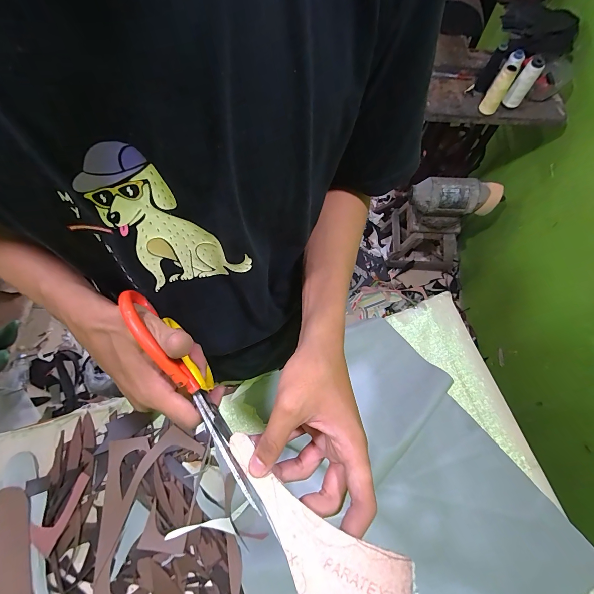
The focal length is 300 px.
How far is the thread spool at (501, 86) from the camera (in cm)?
79.7
